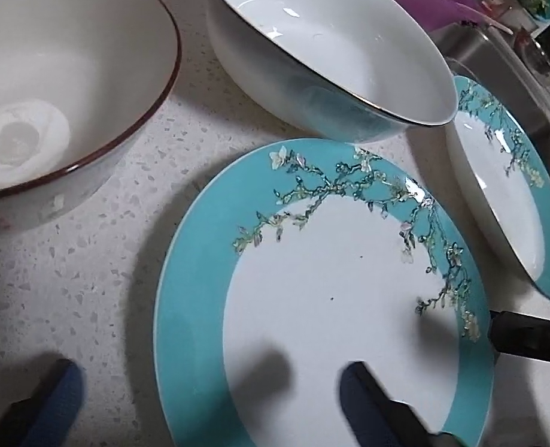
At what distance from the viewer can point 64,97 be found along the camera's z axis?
0.125m

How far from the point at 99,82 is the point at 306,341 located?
0.437 ft

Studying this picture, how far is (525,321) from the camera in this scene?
162 millimetres

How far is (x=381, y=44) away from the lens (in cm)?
23.2

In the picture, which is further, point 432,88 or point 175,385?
point 432,88

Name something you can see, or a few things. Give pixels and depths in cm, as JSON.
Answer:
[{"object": "red-rimmed bowl", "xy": [7, 93], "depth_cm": 11.9}, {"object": "white speckled table", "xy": [13, 290], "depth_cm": 9.9}, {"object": "white bowl", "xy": [324, 39], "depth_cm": 22.4}, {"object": "small teal-rimmed floral plate", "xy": [318, 338], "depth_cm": 14.2}]

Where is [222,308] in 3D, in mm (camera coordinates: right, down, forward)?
(-18, 30, 126)

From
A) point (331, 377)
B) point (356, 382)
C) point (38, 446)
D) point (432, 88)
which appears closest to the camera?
point (38, 446)

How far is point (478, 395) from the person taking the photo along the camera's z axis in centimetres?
16.4

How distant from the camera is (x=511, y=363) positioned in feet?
0.665

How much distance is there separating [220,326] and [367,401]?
0.057 m

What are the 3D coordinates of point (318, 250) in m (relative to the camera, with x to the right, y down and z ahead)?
(0.019, 0.011, 0.159)

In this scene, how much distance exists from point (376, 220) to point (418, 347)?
6.6cm

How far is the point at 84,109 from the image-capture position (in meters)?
0.126

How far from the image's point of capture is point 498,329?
0.174 m

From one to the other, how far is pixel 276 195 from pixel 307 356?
6.6 centimetres

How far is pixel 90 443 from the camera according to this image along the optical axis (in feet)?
0.297

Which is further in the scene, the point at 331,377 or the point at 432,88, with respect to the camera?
the point at 432,88
